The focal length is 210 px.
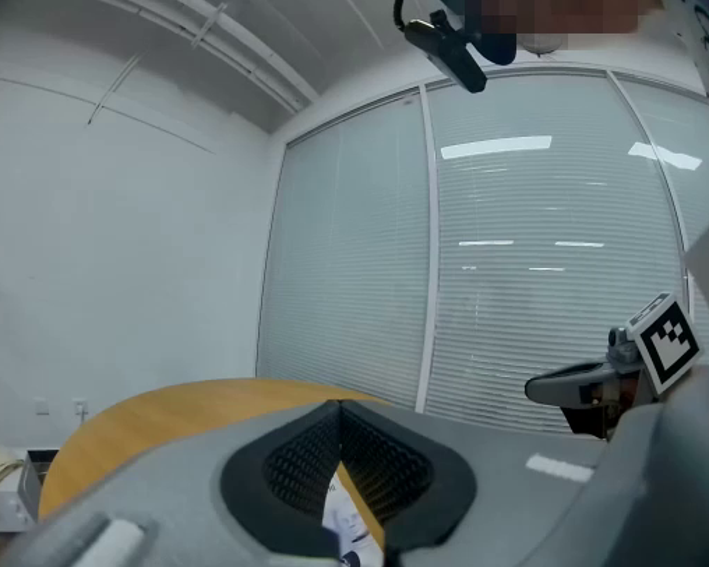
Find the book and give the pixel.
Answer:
(346, 529)

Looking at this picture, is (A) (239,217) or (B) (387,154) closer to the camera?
(B) (387,154)

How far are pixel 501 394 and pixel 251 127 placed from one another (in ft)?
8.131

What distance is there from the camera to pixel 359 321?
0.968 meters

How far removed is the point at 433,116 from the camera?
36.86 inches

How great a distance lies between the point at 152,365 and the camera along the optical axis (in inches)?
35.05

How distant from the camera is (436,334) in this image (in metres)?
0.783

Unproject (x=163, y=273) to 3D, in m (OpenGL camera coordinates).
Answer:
(-1.162, 0.088, -1.010)

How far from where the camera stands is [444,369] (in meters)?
0.739

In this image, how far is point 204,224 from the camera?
4.069 ft

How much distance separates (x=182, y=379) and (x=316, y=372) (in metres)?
0.908

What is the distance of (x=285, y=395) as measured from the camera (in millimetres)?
746

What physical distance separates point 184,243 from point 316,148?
1097mm

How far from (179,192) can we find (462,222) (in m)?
1.656

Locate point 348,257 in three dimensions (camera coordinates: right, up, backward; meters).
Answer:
(-0.031, 0.131, -1.061)

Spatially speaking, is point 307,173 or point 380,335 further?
point 307,173

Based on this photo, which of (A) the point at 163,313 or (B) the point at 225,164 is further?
(B) the point at 225,164

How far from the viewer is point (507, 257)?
69.8 centimetres
